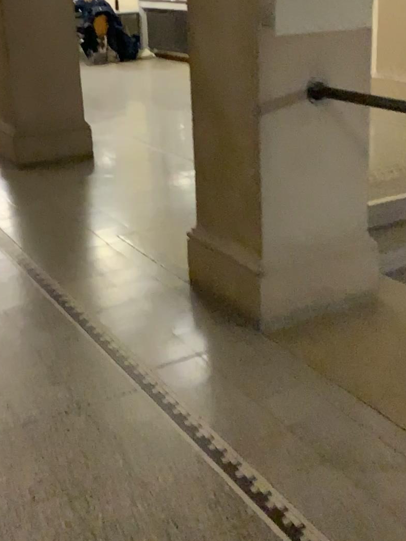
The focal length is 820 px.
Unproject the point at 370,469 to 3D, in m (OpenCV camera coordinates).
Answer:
(0.48, 0.57, 2.38)

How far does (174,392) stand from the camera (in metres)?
2.85

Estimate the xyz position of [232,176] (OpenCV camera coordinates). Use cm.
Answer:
(12, -38, 323)

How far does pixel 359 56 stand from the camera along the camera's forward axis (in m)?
3.18

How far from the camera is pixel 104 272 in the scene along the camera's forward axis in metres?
3.94

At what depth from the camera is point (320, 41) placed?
9.93ft

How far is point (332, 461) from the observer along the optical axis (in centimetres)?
242

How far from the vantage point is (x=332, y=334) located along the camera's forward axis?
3.23 meters

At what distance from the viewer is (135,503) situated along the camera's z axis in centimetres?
229

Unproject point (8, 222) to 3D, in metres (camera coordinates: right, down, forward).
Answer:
(-1.10, -0.27, 4.67)

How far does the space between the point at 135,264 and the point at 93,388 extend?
1.20 meters

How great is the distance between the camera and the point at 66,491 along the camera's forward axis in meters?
2.36

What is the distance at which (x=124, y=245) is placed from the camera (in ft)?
14.1

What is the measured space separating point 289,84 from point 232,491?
1.53 metres

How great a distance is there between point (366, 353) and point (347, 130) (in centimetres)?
89
